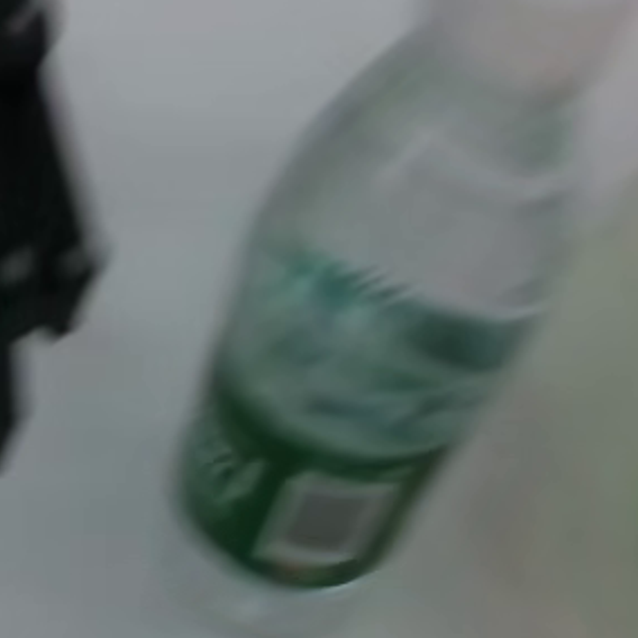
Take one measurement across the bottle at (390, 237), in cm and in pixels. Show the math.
True span ≈ 5.4 cm
Edge pixels: (287, 173), (533, 326)
Span in pixels = √((533 - 287)² + (326 - 173)²) = 290 px
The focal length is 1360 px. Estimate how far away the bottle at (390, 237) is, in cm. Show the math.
Depth = focal length × true span / span in pixels = 1360 × 5.4 / 290 = 25.3 cm
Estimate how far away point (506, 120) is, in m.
0.22
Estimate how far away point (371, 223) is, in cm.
23.5
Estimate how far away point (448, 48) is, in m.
0.22
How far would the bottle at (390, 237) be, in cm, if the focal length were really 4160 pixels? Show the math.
Depth = focal length × true span / span in pixels = 4160 × 5.4 / 290 = 77.5 cm
